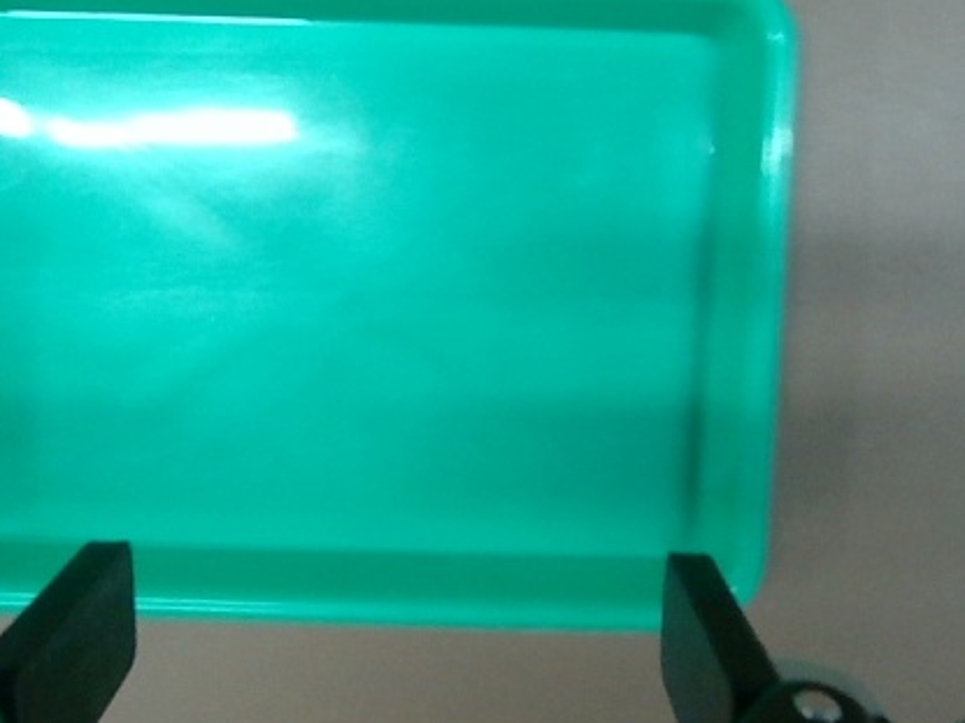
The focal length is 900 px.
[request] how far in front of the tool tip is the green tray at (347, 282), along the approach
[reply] Estimated 7.9 in.
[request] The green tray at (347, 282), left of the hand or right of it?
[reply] For the green tray at (347, 282), it's left.
